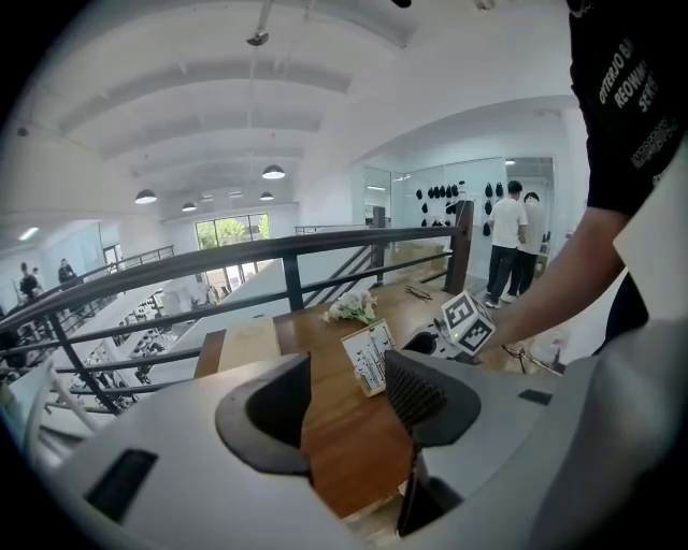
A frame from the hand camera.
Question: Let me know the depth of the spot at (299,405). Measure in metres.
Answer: 0.07 metres

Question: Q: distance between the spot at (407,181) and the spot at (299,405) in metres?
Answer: 4.87 metres

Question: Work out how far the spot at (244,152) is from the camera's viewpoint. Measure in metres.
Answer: 3.38 metres

